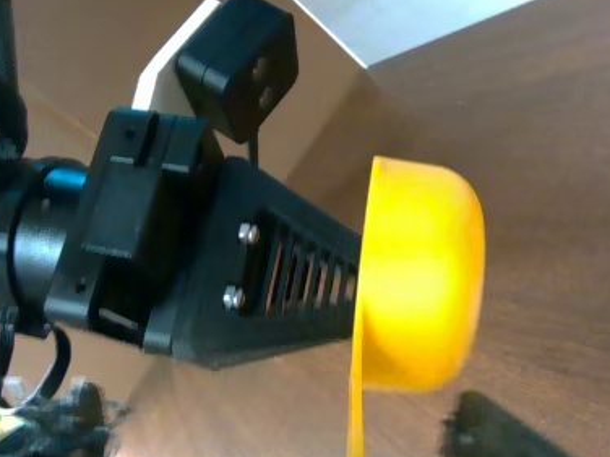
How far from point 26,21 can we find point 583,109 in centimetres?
76.4

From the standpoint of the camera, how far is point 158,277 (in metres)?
0.153

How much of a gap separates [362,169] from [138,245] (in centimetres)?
59.0

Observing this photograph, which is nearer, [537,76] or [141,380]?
[537,76]

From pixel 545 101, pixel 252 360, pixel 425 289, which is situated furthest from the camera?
pixel 545 101

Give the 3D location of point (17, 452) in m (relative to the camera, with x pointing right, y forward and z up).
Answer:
(-0.037, 0.066, -0.029)

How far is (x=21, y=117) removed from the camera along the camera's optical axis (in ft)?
0.597

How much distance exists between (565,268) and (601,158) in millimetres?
97

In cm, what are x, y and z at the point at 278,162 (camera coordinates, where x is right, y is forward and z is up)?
(-4.9, 93.8, 11.7)

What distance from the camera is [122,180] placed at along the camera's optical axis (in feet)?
0.468

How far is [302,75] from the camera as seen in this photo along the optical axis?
0.949 metres

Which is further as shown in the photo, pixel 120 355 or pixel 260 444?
pixel 120 355

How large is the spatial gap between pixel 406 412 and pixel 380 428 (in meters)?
0.025

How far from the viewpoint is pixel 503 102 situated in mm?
546

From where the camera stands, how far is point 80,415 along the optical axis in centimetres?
8.2

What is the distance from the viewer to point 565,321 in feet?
1.088

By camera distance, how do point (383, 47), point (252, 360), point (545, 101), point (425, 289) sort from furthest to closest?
point (383, 47) > point (545, 101) > point (252, 360) > point (425, 289)

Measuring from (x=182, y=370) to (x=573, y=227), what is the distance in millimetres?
564

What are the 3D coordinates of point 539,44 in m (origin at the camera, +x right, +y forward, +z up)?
(0.247, 0.562, 0.195)

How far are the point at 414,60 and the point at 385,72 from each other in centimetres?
8.3

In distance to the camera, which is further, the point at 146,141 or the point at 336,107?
the point at 336,107

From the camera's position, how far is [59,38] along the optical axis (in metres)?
0.793

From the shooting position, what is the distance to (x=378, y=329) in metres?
0.122
